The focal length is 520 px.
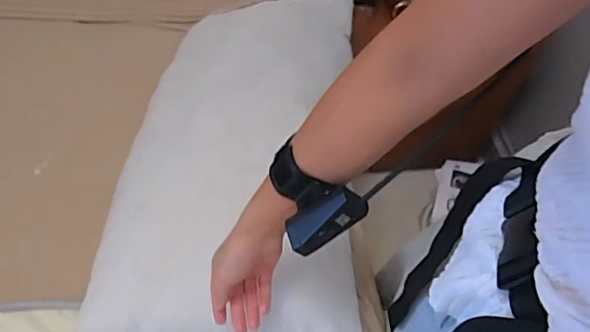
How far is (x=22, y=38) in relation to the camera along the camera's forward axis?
3.699 ft

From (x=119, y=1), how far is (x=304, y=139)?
909mm

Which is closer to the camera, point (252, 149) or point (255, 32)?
point (252, 149)

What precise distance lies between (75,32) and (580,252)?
114.1cm

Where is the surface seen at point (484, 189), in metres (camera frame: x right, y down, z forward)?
(0.152, 0.019, 0.420)

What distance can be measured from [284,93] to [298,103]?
26 mm

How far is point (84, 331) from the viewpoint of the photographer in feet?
2.161

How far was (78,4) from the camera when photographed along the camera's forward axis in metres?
1.157

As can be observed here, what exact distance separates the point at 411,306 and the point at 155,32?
0.847 meters

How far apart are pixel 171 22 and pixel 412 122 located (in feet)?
2.951

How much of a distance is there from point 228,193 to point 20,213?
43.5cm

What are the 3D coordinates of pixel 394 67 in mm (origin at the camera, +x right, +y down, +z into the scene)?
(67, -66, 356)

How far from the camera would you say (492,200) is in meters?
0.404

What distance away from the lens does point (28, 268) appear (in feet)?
2.886

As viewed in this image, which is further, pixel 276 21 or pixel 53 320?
pixel 276 21

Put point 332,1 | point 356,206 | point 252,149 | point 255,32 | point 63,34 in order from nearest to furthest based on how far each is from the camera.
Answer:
1. point 356,206
2. point 252,149
3. point 255,32
4. point 332,1
5. point 63,34

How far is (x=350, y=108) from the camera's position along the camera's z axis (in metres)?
0.394

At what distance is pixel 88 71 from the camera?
1165 millimetres

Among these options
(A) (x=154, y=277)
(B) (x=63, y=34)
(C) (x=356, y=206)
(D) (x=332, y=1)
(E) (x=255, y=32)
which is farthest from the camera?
(B) (x=63, y=34)

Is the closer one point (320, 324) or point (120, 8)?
point (320, 324)

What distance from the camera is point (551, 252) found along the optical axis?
301 mm

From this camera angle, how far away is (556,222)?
30.4cm

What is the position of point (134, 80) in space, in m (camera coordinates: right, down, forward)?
(-0.366, -0.194, 1.192)
